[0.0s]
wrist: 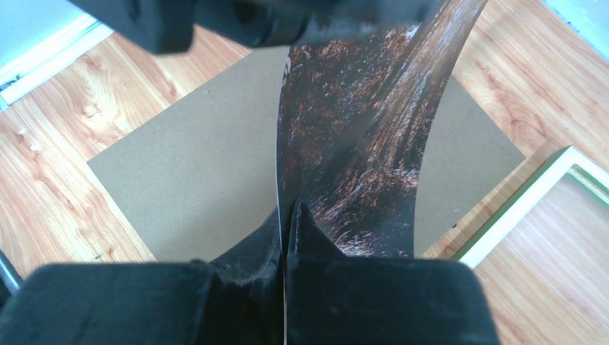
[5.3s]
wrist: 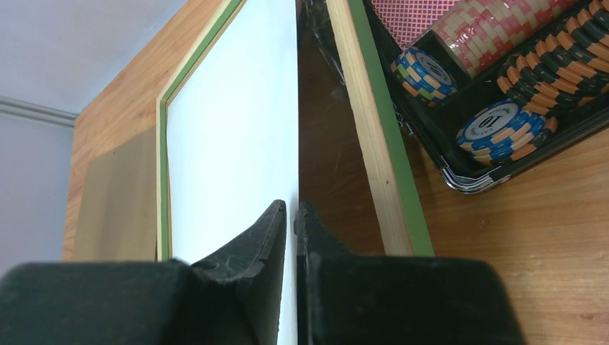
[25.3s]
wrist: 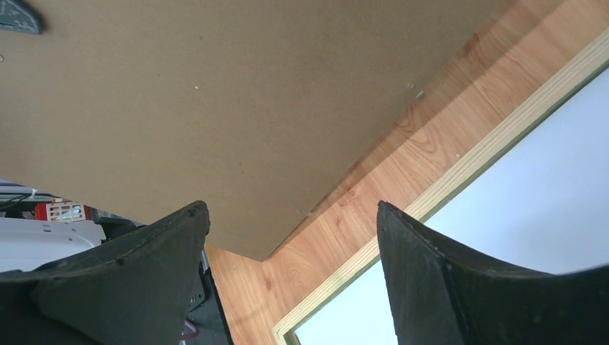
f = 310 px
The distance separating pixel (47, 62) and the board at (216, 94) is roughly 121 millimetres.
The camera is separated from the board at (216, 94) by 254 millimetres.
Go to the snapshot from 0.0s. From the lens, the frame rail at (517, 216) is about 329 millimetres away.
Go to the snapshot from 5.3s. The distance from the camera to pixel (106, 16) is 502 millimetres.
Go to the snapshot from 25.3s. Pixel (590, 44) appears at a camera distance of 198 millimetres.
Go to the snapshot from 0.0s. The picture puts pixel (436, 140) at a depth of 367 millimetres.
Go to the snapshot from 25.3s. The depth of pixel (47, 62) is 224 millimetres.
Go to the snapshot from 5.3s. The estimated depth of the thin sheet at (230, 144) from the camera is 299 millimetres.
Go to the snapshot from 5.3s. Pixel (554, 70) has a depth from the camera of 140 millimetres.
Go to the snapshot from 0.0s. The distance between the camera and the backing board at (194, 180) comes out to 332 millimetres.
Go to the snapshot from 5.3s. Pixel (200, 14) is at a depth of 441 millimetres.
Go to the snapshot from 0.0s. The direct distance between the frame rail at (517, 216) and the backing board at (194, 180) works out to 351 millimetres.
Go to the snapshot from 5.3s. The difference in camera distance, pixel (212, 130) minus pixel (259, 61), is 66 millimetres.
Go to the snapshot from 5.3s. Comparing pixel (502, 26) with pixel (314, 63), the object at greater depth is pixel (314, 63).
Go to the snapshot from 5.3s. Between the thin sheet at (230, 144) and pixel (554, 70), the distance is 245 millimetres.
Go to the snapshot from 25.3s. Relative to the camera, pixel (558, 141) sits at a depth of 215 millimetres.
